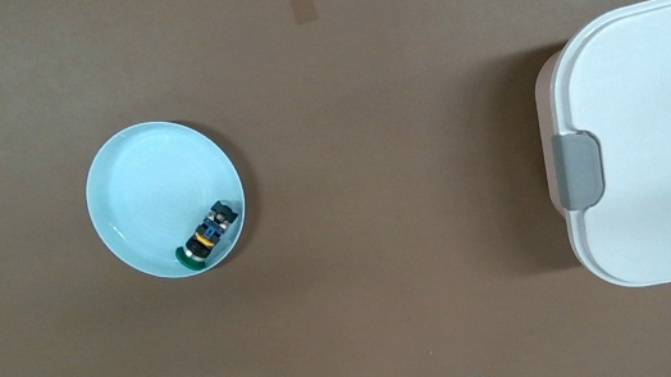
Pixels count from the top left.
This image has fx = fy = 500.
Q: Turning the picture 90 degrees clockwise into portrait, which half would hold the white box seen at (x=658, y=145), the top or bottom?
(1) top (2) bottom
A: 2
Q: If the blue plate seen at (x=145, y=190) were slid straight up to the top edge of the photo, would it still be in the left half?
(1) no (2) yes
A: 2
Q: Which side of the photo is the blue plate seen at (x=145, y=190) on, right or left?
(1) left (2) right
A: 1
Q: If the left and right halves of the photo were swapped, would the white box seen at (x=658, y=145) end up in the right half?
(1) no (2) yes
A: 1
